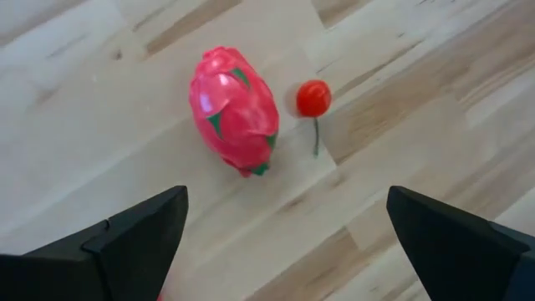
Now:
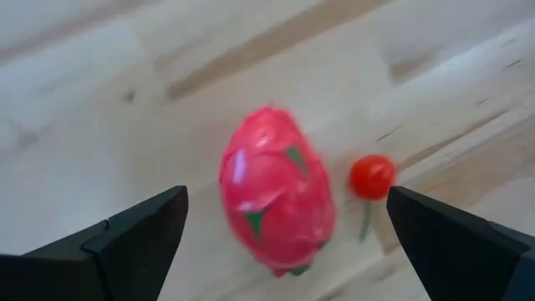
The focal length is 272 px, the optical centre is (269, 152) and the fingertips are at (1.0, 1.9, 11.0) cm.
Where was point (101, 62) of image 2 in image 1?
[92, 30]
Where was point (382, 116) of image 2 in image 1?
[318, 52]
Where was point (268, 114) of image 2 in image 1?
[220, 49]
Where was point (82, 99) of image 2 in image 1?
[82, 60]
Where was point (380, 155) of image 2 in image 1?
[317, 80]
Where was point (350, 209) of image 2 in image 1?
[302, 131]
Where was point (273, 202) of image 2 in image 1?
[227, 106]
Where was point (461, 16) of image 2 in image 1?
out of view
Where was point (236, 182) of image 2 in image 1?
[200, 97]
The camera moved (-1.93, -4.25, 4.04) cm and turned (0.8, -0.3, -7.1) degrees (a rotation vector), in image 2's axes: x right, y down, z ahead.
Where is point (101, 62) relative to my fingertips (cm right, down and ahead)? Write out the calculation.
Same point in image 1: (92, 30)
Lens distortion: small
Without the rotation = (92, 30) rotated by (-0.8, 0.3, 7.1) degrees = (111, 14)
Shift in y = 14 - 62 = -48 px
Pixels from centre = 14 - 152 = -138 px
Depth = (focal length * move down - pixels from centre * move ahead) / shift = (272 * (-4.25) - (-138) * 4.04) / (-48) = (-1156 - (-557.52)) / (-48) = -598.48 / (-48) = 12.5 cm
Right of the camera = (x - centre x) * depth / focal length = (101 - 269) * 12.5 / 272 = -7.7 cm
Down from the camera = (y - centre y) * depth / focal length = (62 - 152) * 12.5 / 272 = -4.1 cm
Offset = (right, down, depth) - fingertips = (-7.7, -4.1, 12.5) - (1.0, 1.9, 11.0) = (-8.7, -6.0, 1.5) cm
Between the fingers? no
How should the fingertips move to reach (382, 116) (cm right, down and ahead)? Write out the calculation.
Same point in image 1: (318, 52)
Lens distortion: small
Without the rotation = (318, 52) rotated by (-0.8, 0.3, 7.1) degrees = (331, 63)
Shift in y = 63 - 116 = -53 px
Pixels from centre = 63 - 152 = -89 px
Depth = (focal length * move down - pixels from centre * move ahead) / shift = (272 * (-4.25) - (-89) * 4.04) / (-53) = (-1156 - (-359.56)) / (-53) = -796.44 / (-53) = 15.0 cm
Right of the camera = (x - centre x) * depth / focal length = (382 - 269) * 15.0 / 272 = 6.2 cm
Down from the camera = (y - centre y) * depth / focal length = (116 - 152) * 15.0 / 272 = -2.0 cm
Offset = (right, down, depth) - fingertips = (6.2, -2.0, 15.0) - (1.0, 1.9, 11.0) = (5.2, -3.9, 4.0) cm
Between the fingers? no
